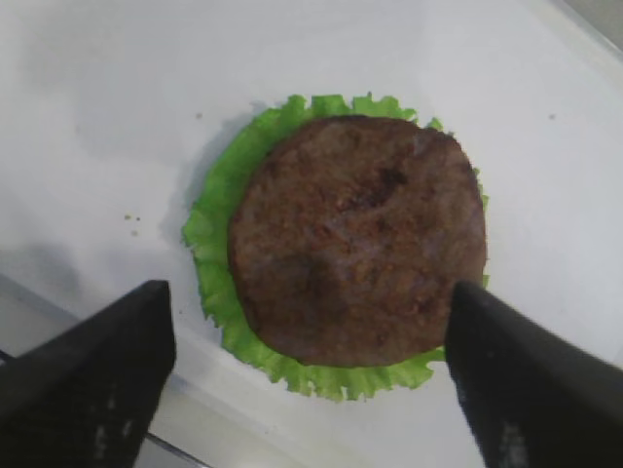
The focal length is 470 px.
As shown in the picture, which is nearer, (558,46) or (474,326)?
(474,326)

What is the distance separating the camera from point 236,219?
6.45 inches

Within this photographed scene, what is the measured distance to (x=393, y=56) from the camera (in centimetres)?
20.2

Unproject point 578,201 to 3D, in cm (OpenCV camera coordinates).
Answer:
(12.1, -0.8, 22.0)

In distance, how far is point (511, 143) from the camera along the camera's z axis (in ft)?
0.699

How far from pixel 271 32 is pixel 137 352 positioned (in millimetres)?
141

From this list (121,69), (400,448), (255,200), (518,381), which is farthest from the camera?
(400,448)

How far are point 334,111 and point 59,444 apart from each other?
135 mm

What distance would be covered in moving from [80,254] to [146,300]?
96 millimetres

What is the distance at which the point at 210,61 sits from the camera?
7.47 inches

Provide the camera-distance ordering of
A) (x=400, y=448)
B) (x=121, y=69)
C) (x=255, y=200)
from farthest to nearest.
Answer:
(x=400, y=448), (x=121, y=69), (x=255, y=200)

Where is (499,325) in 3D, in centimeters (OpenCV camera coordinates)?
(3.7, 2.1, 9.4)

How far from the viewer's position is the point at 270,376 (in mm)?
177

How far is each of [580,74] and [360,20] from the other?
0.104 meters

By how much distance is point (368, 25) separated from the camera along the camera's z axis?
0.200 m

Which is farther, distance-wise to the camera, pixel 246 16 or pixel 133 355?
pixel 246 16

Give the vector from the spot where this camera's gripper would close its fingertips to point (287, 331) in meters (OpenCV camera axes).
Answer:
(-0.009, 0.014, 0.042)

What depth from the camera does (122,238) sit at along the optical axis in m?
0.186

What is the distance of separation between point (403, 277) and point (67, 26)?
155 mm

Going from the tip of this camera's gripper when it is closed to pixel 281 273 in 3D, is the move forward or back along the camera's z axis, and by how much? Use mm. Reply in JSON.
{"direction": "forward", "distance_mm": 39}

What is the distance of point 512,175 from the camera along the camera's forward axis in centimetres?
21.4

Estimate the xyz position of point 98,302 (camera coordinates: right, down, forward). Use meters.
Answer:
(-0.083, 0.032, 0.185)

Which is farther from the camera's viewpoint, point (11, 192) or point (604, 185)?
point (604, 185)

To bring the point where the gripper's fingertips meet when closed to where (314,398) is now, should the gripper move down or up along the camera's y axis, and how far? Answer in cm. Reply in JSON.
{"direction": "down", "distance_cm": 5.1}

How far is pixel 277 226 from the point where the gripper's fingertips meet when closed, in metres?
0.046

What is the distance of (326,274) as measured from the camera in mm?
161

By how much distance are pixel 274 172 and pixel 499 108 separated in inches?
4.43
